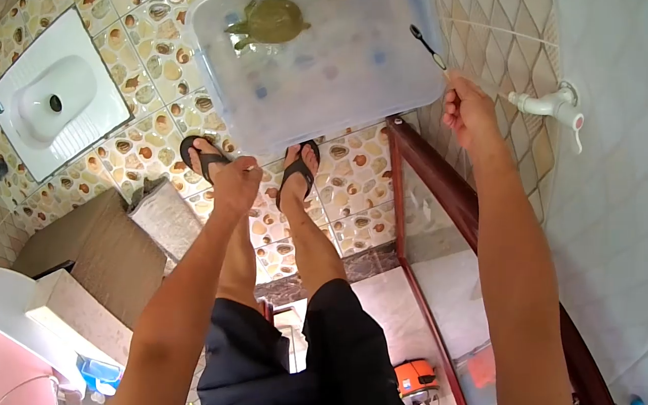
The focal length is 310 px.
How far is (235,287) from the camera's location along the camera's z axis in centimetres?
64.1

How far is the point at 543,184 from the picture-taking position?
1.406 ft

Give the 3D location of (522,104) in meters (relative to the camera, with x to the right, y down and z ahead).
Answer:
(0.242, -0.116, 0.309)

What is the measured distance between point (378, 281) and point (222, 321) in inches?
34.78

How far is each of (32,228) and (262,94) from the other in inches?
43.74

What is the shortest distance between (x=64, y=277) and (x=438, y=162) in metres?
0.883

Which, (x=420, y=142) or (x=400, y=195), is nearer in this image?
(x=420, y=142)

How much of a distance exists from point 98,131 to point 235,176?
25.75 inches

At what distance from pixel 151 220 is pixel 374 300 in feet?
3.205

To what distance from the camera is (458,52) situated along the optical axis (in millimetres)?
526

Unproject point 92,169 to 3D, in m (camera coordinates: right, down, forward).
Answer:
(-0.754, -0.112, 0.820)

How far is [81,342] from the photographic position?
516mm

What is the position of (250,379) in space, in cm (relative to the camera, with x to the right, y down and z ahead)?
(-12.7, 32.5, 49.8)

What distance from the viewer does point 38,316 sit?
437 millimetres

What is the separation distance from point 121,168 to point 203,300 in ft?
2.392

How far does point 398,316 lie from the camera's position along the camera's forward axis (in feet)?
4.984

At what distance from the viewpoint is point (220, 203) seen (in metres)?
0.455

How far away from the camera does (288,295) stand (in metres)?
1.280

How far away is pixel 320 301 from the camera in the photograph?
0.604 metres
